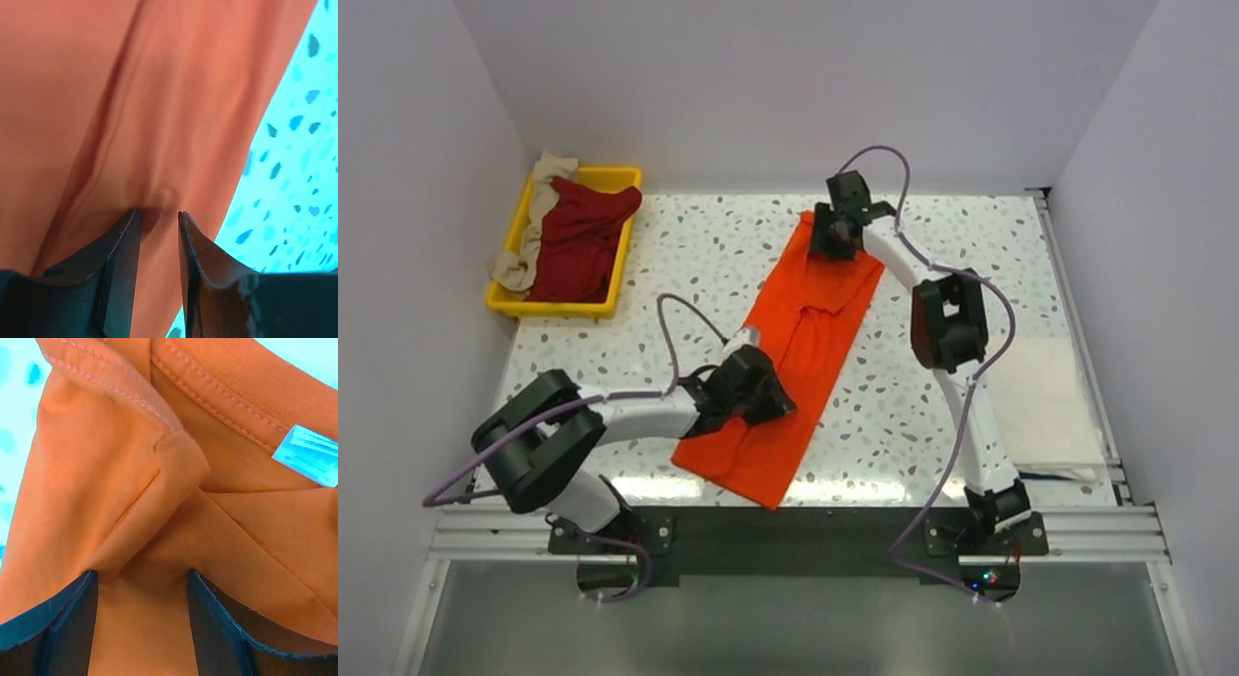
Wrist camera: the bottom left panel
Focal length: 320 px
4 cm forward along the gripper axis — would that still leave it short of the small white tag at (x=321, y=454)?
No

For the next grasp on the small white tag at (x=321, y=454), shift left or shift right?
Should be right.

